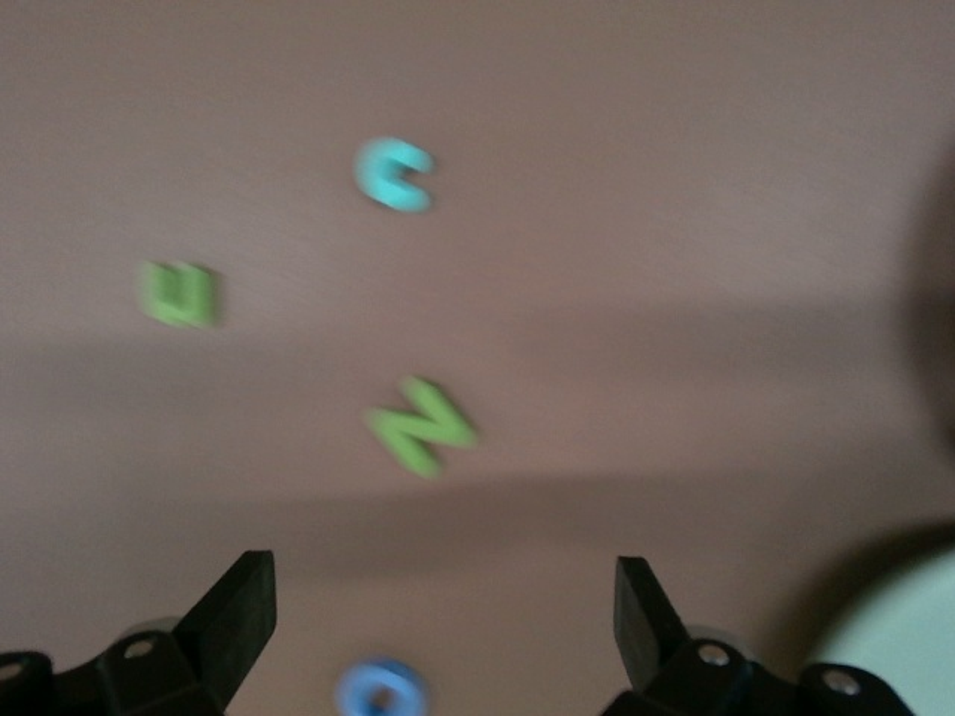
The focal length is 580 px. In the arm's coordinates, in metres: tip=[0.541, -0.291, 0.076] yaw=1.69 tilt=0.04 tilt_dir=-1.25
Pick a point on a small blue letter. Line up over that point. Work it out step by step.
Small blue letter: at (382, 163)
Where the gripper would land: (464, 493)
Gap right in the image ≈ -0.029 m
Gap up in the image ≈ 0.135 m
Image right, in the arm's axes = (cos(yaw), sin(yaw)) = (cos(1.69), sin(1.69)) = (-0.119, 0.993)
Image up, in the arm's axes = (-sin(yaw), cos(yaw)) = (-0.993, -0.119)
Move = gap right × image right + gap up × image up = -0.029 × (-0.119, 0.993) + 0.135 × (-0.993, -0.119) = (-0.131, -0.045) m
New position = tip + move = (0.541, -0.291) + (-0.131, -0.045) = (0.410, -0.336) m
Length of the move = √((-0.131)² + (-0.045)²) = 0.139 m
Lined up before moving (within 0.02 m)? 0.139 ≥ 0.02, so no
